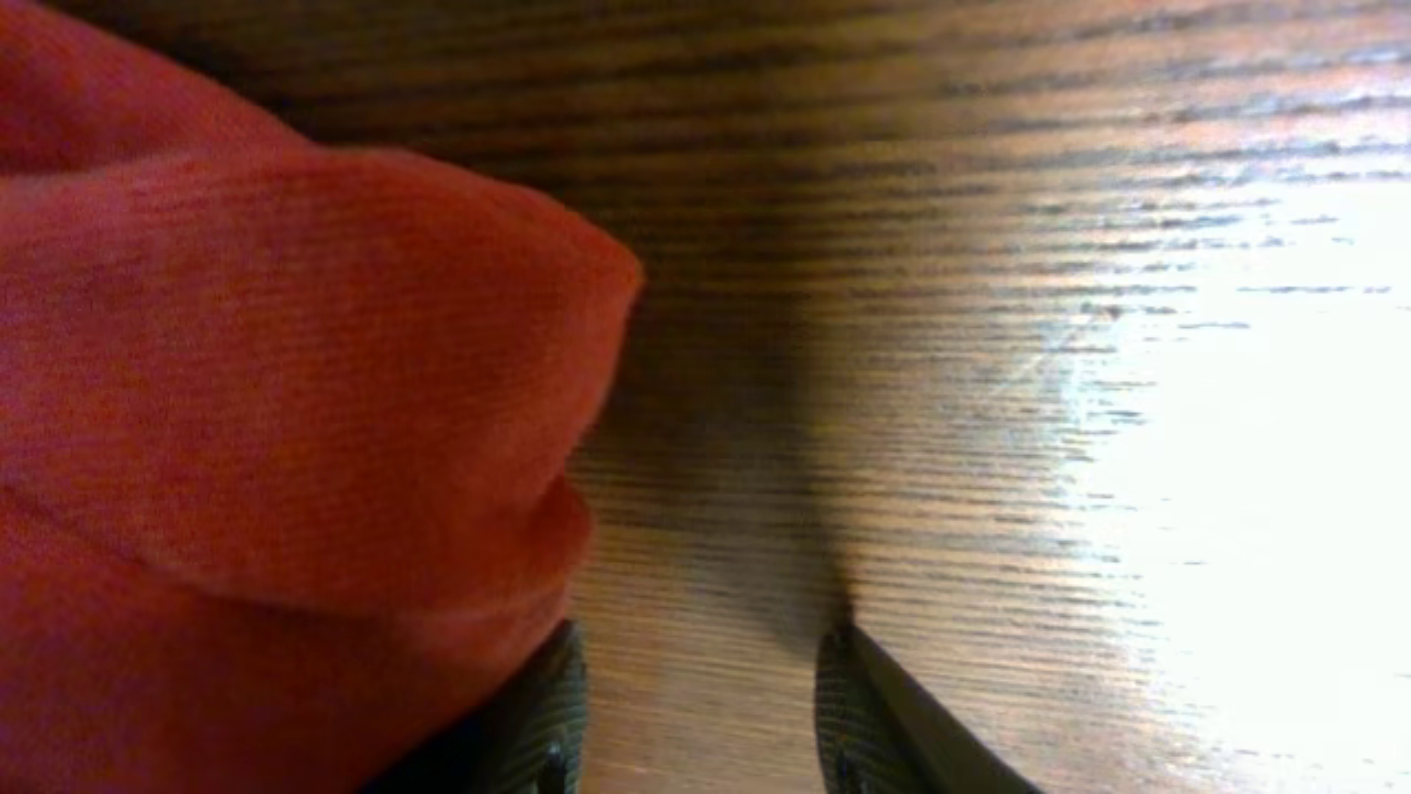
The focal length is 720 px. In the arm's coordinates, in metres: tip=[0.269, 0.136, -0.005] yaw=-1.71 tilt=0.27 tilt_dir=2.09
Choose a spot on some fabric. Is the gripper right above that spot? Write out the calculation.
Fabric: pixel (311, 320)
Spot straight below the gripper: (709, 614)
Gap right in the picture ≈ -0.028 m
Gap up in the picture ≈ 0.055 m
Picture right, in the arm's axes = (cos(yaw), sin(yaw)) = (cos(-1.71), sin(-1.71)) = (-0.139, -0.990)
Picture up, in the arm's axes = (-sin(yaw), cos(yaw)) = (0.990, -0.139)
Move = gap right × picture right + gap up × picture up = -0.028 × (-0.139, -0.990) + 0.055 × (0.990, -0.139) = (0.058, 0.020) m
Target = tip + move = (0.269, 0.136) + (0.058, 0.020) = (0.327, 0.156) m
Length of the move = √(0.058² + 0.020²) = 0.061 m
Lined up (within 0.02 m)? 0.061 ≥ 0.02, so no
